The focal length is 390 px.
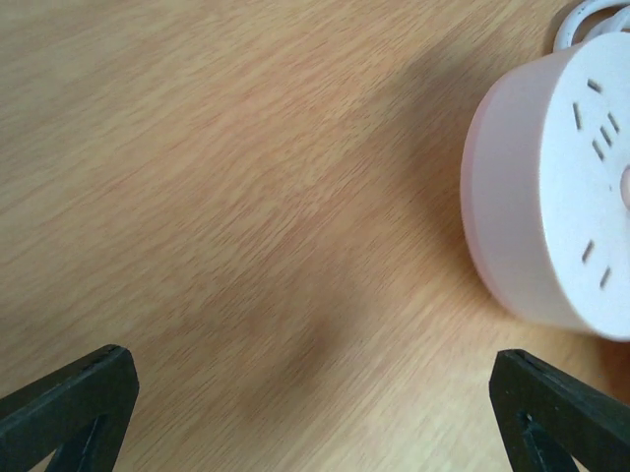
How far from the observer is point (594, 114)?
0.12 metres

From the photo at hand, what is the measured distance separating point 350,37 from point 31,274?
0.488 feet

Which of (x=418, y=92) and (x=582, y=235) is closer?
(x=582, y=235)

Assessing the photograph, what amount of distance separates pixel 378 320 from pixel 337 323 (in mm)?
16

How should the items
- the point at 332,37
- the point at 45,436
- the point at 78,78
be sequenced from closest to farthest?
1. the point at 45,436
2. the point at 78,78
3. the point at 332,37

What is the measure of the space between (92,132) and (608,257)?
0.17 meters

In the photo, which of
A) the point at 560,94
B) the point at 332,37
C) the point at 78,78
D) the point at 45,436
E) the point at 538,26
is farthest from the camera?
the point at 538,26

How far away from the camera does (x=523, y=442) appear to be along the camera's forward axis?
3.18 inches

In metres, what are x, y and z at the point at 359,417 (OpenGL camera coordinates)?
(0.017, -0.064, -0.132)

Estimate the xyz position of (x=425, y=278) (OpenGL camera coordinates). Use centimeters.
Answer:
(4.4, -1.8, -14.8)

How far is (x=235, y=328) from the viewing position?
0.13m

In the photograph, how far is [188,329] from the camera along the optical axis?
12.6cm

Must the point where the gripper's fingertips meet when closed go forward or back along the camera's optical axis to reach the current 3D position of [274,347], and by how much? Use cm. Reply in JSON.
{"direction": "forward", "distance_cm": 3.5}

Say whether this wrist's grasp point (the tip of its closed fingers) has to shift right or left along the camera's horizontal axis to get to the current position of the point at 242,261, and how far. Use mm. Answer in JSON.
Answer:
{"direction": "left", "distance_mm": 25}

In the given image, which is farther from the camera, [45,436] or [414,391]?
[414,391]

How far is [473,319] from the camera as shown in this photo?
0.488ft

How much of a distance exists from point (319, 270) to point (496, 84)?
9.1 cm

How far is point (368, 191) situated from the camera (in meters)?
0.15

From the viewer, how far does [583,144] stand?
0.11 meters

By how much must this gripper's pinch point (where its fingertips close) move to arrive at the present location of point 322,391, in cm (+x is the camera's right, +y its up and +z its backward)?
(0.3, -2.0, -3.6)

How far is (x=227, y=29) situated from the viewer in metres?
0.15

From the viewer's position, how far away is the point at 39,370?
11.5cm

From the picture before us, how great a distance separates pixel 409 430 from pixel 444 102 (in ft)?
0.43

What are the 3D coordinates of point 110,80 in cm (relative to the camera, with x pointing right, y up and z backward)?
(-7.2, 5.5, -13.7)

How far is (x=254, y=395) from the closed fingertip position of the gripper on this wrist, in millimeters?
42

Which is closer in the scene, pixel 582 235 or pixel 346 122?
pixel 582 235

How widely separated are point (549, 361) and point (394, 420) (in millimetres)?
70
